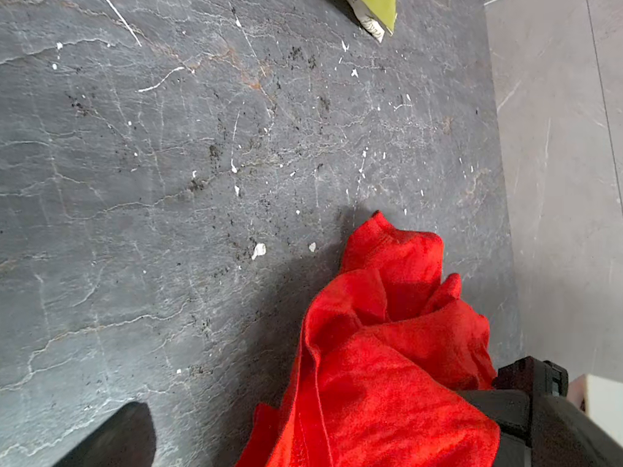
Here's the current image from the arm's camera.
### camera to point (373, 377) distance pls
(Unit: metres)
0.227 m

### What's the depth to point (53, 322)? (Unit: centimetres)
18.1 cm

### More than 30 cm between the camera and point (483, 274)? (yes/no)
yes

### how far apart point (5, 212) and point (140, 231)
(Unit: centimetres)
5.4 cm

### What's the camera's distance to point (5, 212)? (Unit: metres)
0.171 m

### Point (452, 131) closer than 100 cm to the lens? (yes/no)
yes

